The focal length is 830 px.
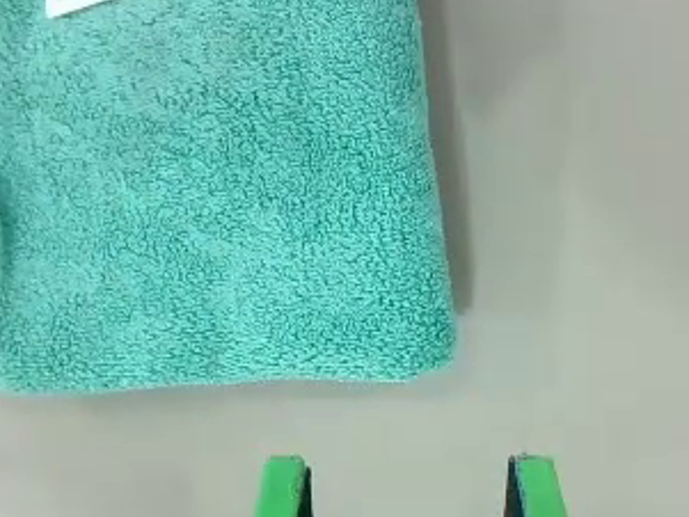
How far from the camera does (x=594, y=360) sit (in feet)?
0.871

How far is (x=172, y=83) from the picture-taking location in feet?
0.773

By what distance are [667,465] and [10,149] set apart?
250 millimetres

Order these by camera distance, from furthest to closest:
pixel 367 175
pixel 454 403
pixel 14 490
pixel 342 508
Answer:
pixel 14 490
pixel 342 508
pixel 454 403
pixel 367 175

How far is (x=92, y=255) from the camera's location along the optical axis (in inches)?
10.40

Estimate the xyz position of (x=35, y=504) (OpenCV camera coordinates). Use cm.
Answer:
(-14.5, 11.3, 35.7)

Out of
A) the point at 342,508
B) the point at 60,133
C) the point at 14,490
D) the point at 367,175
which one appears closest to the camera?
the point at 367,175

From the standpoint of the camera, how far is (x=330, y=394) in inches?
11.64

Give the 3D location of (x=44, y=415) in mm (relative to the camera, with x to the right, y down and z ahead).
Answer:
(-129, 66, 336)

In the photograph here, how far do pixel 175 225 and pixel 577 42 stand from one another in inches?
5.33

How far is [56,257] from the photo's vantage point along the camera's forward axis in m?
0.266

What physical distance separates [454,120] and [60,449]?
0.219 meters

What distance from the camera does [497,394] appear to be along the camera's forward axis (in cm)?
27.9

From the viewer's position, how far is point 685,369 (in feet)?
0.848

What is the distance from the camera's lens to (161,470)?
329 millimetres

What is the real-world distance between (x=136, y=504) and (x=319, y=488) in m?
0.087

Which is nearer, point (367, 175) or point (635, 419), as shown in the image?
point (367, 175)

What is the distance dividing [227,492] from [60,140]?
15.5cm

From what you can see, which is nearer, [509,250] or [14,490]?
[509,250]

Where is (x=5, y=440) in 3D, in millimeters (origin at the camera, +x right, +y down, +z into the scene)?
(-153, 80, 348)

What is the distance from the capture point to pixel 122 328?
0.265 meters

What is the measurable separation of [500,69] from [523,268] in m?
0.064
